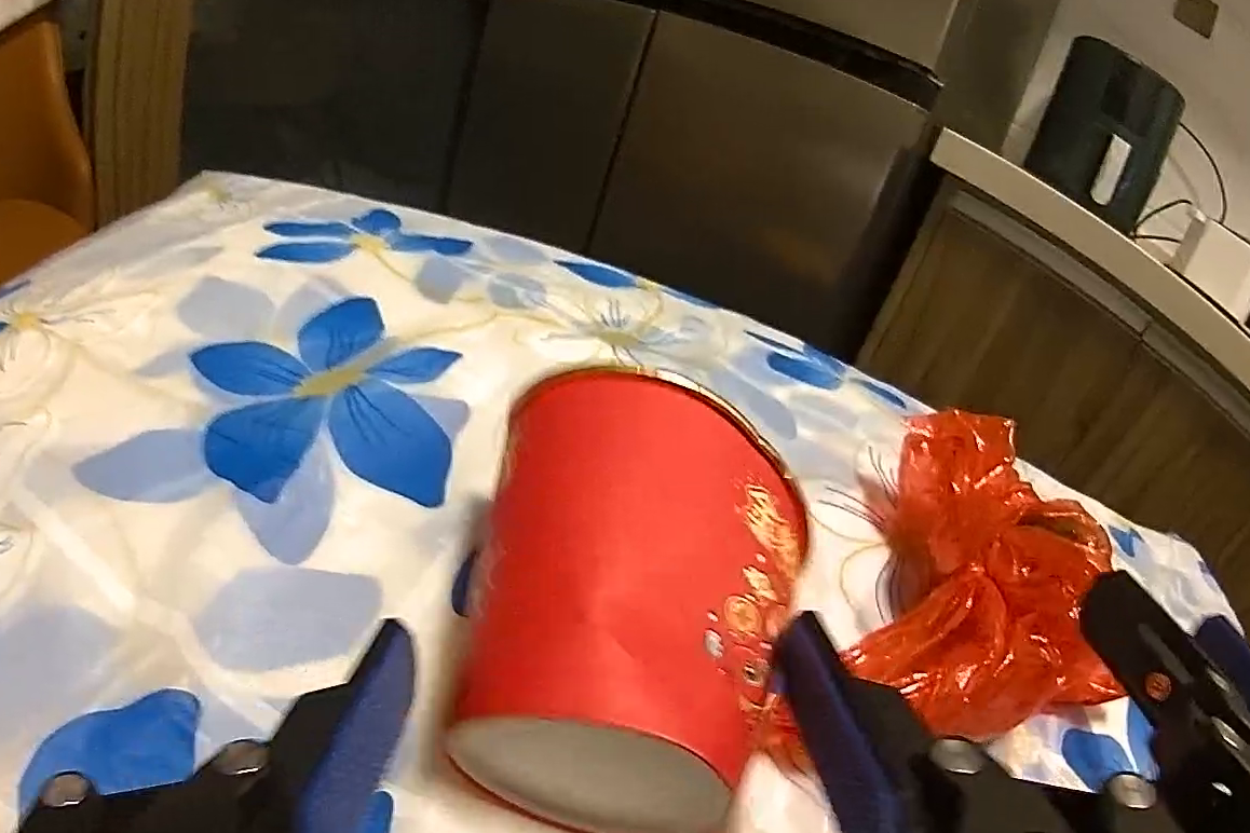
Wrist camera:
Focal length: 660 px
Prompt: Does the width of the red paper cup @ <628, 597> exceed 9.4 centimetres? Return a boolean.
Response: False

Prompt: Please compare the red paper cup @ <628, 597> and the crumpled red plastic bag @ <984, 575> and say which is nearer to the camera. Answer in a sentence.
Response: In the comparison between the red paper cup @ <628, 597> and the crumpled red plastic bag @ <984, 575>, the closer to the camera is the red paper cup.

